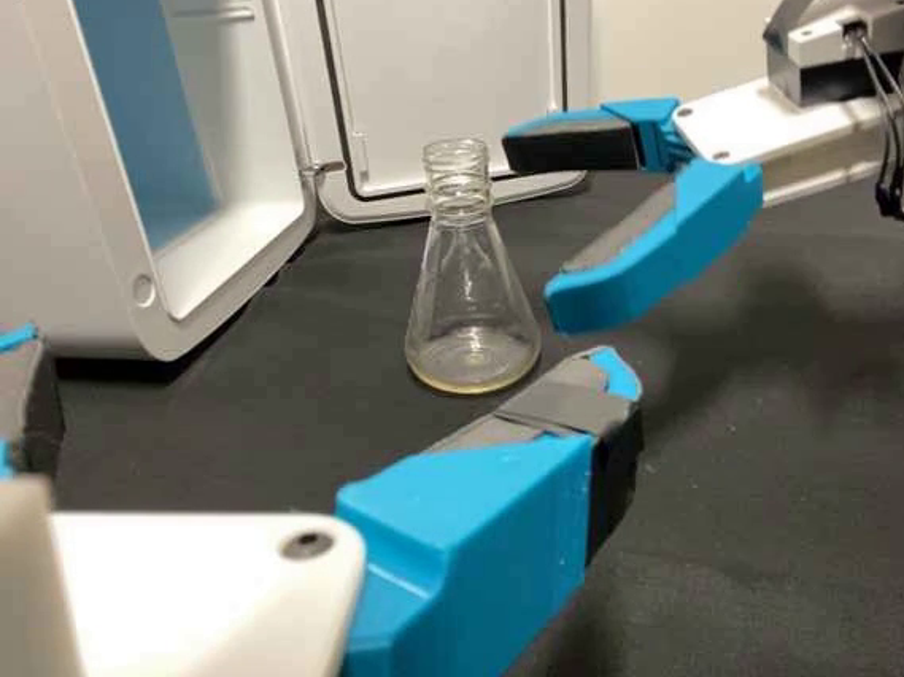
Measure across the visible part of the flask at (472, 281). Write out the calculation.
True size ≈ 13.7 cm
Edges: (472, 139), (472, 394)
Apparent size = 394 - 139 = 255 px
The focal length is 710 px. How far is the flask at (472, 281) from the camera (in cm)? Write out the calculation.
Distance = focal length × true size / apparent size = 710 × 13.7 / 255 = 38.1 cm
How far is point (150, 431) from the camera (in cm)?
38.6
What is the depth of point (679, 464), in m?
0.336
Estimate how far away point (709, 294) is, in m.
0.495
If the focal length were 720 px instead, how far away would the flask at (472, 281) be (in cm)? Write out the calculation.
Distance = focal length × true size / apparent size = 720 × 13.7 / 255 = 38.7 cm
